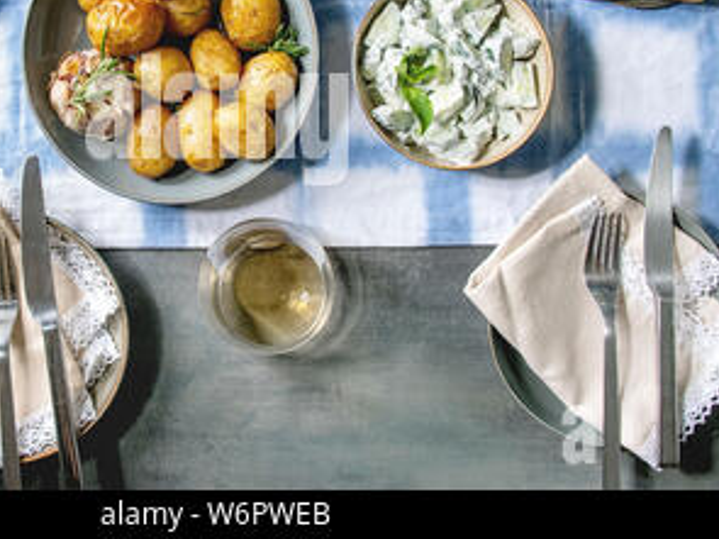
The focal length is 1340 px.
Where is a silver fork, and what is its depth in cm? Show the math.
Position in the image: (608, 303)
Edges: (603, 213), (612, 489)
Size in pixels = √((612 − 603)² + (489 − 213)²) = 276 px
Physical size ≈ 18.3 cm
Distance = focal length × physical size ÷ size in pixels = 1340 × 18.3 ÷ 276 = 88.8 cm
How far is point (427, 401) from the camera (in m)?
0.93
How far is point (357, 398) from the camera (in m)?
0.93
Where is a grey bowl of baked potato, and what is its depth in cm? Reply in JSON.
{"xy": [162, 32], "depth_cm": 89.8}
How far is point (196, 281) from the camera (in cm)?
93.7
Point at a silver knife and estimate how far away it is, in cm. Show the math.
Position in the image: (664, 293)
Edges: (659, 132), (669, 467)
Size in pixels = √((669 − 659)² + (467 − 132)²) = 335 px
Physical size ≈ 22.0 cm
Distance = focal length × physical size ÷ size in pixels = 1340 × 22.0 ÷ 335 = 88.0 cm
